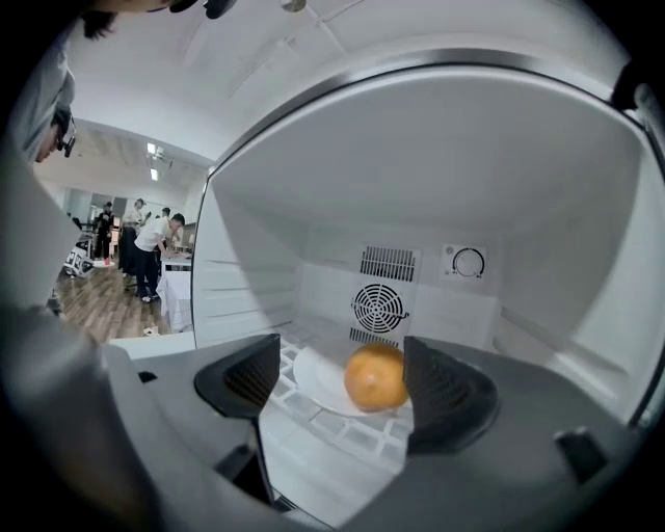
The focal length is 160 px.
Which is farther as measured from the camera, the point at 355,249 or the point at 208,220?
the point at 355,249

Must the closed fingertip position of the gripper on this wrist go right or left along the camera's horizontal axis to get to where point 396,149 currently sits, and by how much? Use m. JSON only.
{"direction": "right", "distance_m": 0.044}

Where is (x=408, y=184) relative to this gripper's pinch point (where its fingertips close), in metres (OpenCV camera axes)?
(0.069, -0.118, 0.011)

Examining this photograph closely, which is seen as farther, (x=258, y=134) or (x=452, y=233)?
(x=452, y=233)

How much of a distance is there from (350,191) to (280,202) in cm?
10.6

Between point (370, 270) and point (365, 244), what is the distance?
0.151 ft

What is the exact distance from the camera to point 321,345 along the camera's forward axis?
0.25 m

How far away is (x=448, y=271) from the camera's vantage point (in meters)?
0.20

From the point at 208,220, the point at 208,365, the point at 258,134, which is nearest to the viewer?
the point at 208,365

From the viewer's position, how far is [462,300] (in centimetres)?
18.1

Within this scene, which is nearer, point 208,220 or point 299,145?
point 299,145

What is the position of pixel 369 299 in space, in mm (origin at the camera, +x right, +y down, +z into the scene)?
(56, 64, 252)

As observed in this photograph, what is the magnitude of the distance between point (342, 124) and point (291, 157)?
5.4 centimetres

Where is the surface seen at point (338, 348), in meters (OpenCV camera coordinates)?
(0.005, 0.150, 0.248)

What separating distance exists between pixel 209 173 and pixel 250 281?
17.4cm

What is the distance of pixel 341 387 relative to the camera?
155mm

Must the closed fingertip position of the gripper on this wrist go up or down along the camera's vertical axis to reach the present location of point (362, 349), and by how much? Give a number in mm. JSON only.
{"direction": "down", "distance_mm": 38}

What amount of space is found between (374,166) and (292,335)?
0.30 m

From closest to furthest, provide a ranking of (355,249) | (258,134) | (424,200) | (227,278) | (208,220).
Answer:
(258,134) → (424,200) → (208,220) → (227,278) → (355,249)

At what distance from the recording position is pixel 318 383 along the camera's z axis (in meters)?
0.15

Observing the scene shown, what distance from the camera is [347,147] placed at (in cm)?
8.8

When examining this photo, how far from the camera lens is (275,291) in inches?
11.13

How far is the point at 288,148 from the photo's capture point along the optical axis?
0.10 metres

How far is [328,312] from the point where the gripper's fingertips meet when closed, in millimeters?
197

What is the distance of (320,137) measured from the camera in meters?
0.08

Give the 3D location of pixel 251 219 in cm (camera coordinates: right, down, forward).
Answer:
(-13.0, -6.5, 22.5)

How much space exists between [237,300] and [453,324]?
32.7 centimetres
